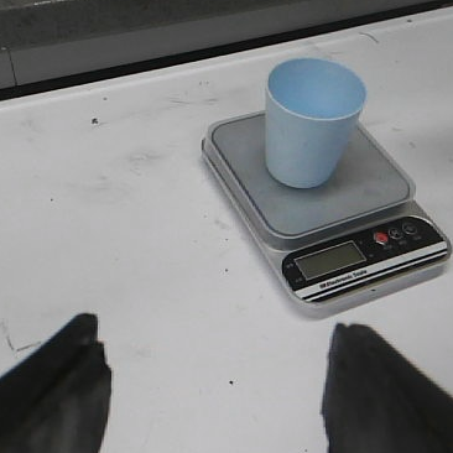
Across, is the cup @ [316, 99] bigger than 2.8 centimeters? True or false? True.
